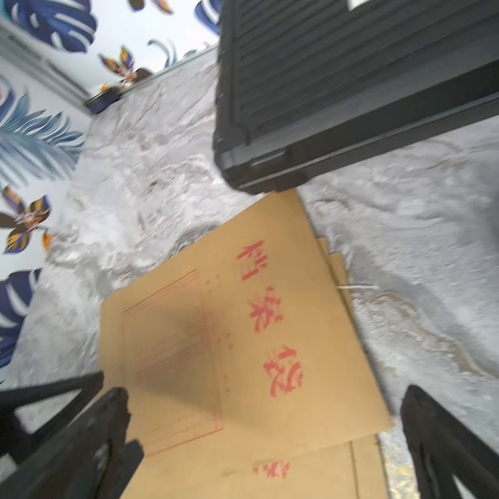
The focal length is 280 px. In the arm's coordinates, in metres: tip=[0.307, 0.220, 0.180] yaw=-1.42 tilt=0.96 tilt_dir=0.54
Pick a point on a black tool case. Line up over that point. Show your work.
Black tool case: pixel (342, 84)
Where the gripper would land: (365, 385)
Error right in the image ≈ 0.022 m (measured parallel to the ground, though from here the point appears left of the landing spot)
Error up in the image ≈ 0.228 m
Image right, in the arm's axes = (cos(yaw), sin(yaw)) = (cos(-1.42), sin(-1.42)) = (0.150, -0.989)
Image up, in the arm's axes = (-sin(yaw), cos(yaw)) = (0.989, 0.150)
Move = error right × image right + error up × image up = 0.022 × (0.150, -0.989) + 0.228 × (0.989, 0.150) = (0.229, 0.012) m
New position = tip + move = (0.307, 0.220) + (0.229, 0.012) = (0.536, 0.232) m
Distance to move = √(0.229² + 0.012²) = 0.229 m
Lined up before moving (within 0.02 m)? 0.229 ≥ 0.02, so no
